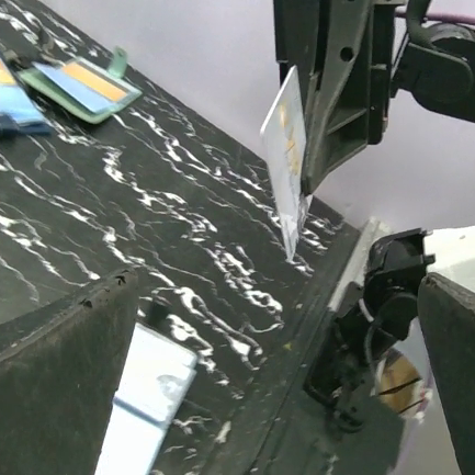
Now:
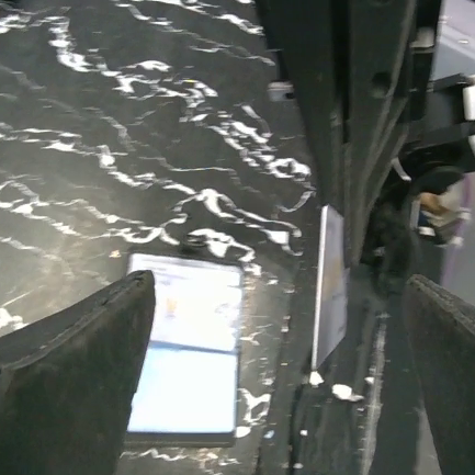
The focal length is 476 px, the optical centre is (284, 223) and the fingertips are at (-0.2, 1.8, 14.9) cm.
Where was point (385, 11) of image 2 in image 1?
[351, 7]
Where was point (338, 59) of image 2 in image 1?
[320, 36]
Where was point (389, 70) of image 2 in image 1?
[352, 47]
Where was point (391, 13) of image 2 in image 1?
[354, 8]
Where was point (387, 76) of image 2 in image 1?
[350, 50]
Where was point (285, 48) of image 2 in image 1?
[289, 25]
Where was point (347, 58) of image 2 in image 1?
[326, 36]
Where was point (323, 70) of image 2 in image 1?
[309, 44]
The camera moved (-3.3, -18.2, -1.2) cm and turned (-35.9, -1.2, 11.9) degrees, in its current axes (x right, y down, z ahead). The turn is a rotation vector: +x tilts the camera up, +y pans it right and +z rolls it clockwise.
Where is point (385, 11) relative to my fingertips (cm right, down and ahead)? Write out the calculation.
Match in image 1: (351, 7)
Lens distortion: small
Corrected for the turn = (351, 7) rotated by (35.9, 1.2, -11.9) degrees = (288, -638)
Disparity in y = -638 - 11 = -649 px
Pixels from centre = -638 - 223 = -861 px
Depth = (focal length * move down - pixels from centre * move ahead) / disparity = (476 * (-18.2) - (-861) * (-1.2)) / (-649) = (-8663.2 - 1033.2) / (-649) = -9696.4 / (-649) = 14.9 cm
Right of the camera = (x - centre x) * depth / focal length = (385 - 284) * 14.9 / 476 = 3.2 cm
Down from the camera = (y - centre y) * depth / focal length = (11 - 223) * 14.9 / 476 = -6.6 cm
From the fingertips = (right, down, depth) - fingertips = (3.2, -6.6, 14.9) - (-0.2, 1.8, 14.9) = (3.4, -8.4, 0.0) cm
Would closing now pinch that exact spot? no
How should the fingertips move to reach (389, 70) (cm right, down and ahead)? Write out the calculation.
Match in image 1: (352, 47)
Lens distortion: small
Corrected for the turn = (352, 47) rotated by (35.9, 1.2, -11.9) degrees = (303, -512)
Disparity in y = -512 - 70 = -582 px
Pixels from centre = -512 - 223 = -735 px
Depth = (focal length * move down - pixels from centre * move ahead) / disparity = (476 * (-18.2) - (-735) * (-1.2)) / (-582) = (-8663.2 - 882) / (-582) = -9545.2 / (-582) = 16.4 cm
Right of the camera = (x - centre x) * depth / focal length = (389 - 284) * 16.4 / 476 = 3.6 cm
Down from the camera = (y - centre y) * depth / focal length = (70 - 223) * 16.4 / 476 = -5.3 cm
From the fingertips = (right, down, depth) - fingertips = (3.6, -5.3, 16.4) - (-0.2, 1.8, 14.9) = (3.8, -7.1, 1.5) cm
Would closing now pinch that exact spot? no
